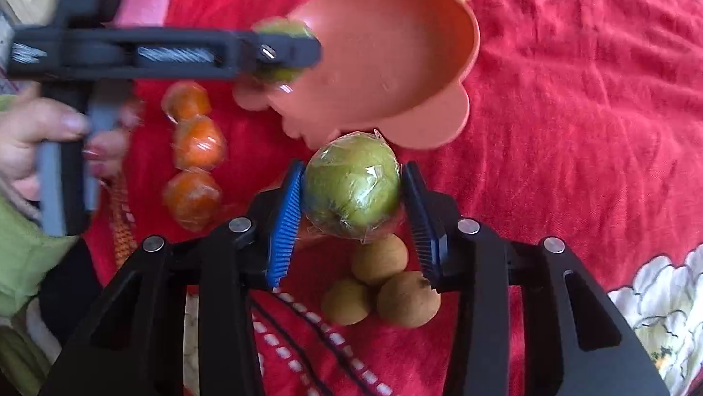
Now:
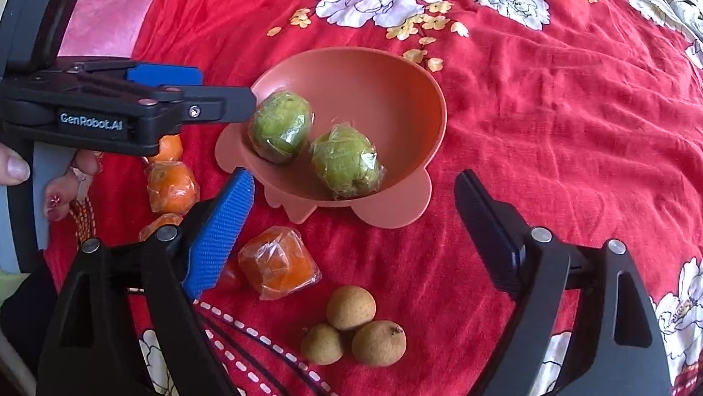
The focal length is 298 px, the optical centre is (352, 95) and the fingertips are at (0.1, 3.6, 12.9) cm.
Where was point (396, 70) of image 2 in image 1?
[424, 0]
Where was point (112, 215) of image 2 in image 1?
[141, 179]
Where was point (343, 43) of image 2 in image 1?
out of view
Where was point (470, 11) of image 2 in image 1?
out of view
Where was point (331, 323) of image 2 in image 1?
[356, 275]
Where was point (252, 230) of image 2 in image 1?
[271, 169]
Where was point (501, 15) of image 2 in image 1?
out of view
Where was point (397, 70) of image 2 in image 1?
out of view
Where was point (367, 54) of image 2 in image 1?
out of view
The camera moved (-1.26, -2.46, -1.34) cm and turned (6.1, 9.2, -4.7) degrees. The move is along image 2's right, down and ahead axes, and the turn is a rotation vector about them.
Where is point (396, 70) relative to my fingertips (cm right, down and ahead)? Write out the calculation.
Same point in image 1: (424, 0)
Lens distortion: too large to triangulate
Depth ≈ 23.2 cm
Right of the camera = (x − centre x) × depth / focal length = (396 − 352) × 23.2 / 298 = 3.4 cm
Down from the camera = (y − centre y) × depth / focal length = (70 − 95) × 23.2 / 298 = -1.9 cm
From the fingertips = (right, down, depth) − fingertips = (3.4, -1.9, 23.2) − (0.1, 3.6, 12.9) = (3.3, -5.5, 10.3) cm
Would the fingertips close on that exact spot? no
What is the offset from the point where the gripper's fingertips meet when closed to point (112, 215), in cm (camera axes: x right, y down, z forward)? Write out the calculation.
Same point in image 1: (141, 179)
Lens distortion: too large to triangulate
Depth ≈ 16.8 cm
Right of the camera ≈ -19.6 cm
Down from the camera ≈ 9.8 cm
From the fingertips = (right, down, depth) − fingertips = (-19.6, 9.8, 16.8) − (0.1, 3.6, 12.9) = (-19.7, 6.2, 3.9) cm
Would the fingertips close on that exact spot? no
